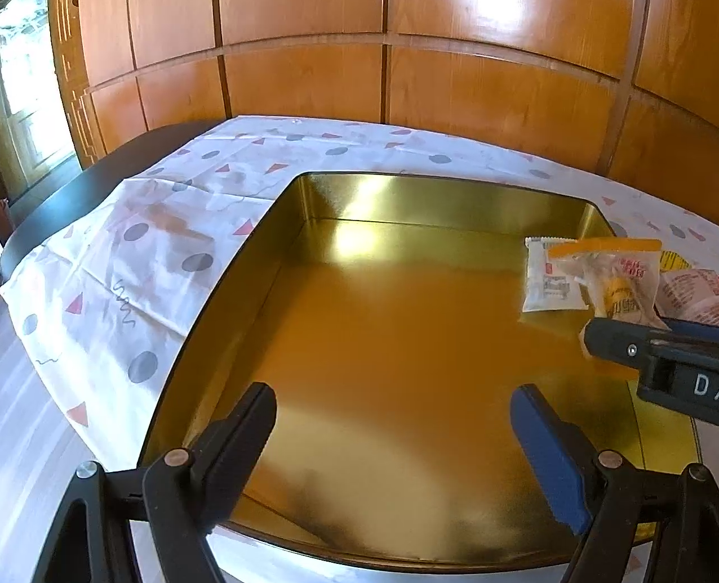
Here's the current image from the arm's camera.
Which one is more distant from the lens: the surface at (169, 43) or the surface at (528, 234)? surface at (169, 43)
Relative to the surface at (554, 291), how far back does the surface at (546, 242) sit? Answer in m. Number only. 0.037
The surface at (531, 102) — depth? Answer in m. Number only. 0.425
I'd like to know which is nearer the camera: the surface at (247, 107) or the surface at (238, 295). surface at (238, 295)
